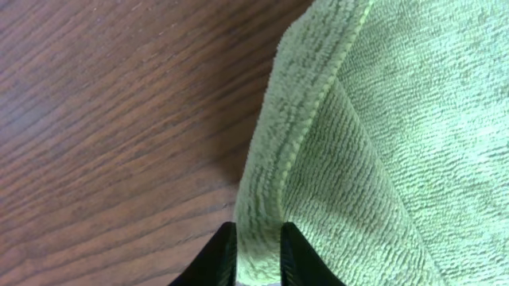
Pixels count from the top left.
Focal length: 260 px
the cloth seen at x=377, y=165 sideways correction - 5 cm right
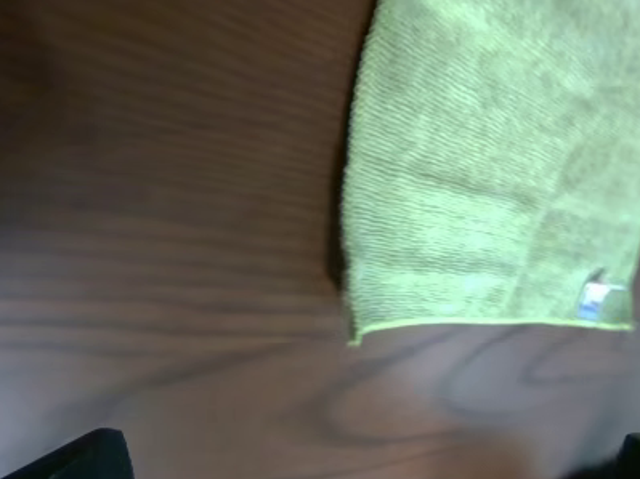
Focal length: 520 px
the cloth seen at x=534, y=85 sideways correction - 8 cm right
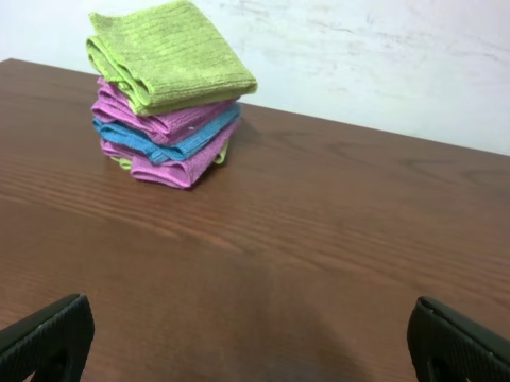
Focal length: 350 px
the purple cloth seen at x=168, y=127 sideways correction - 8 cm left
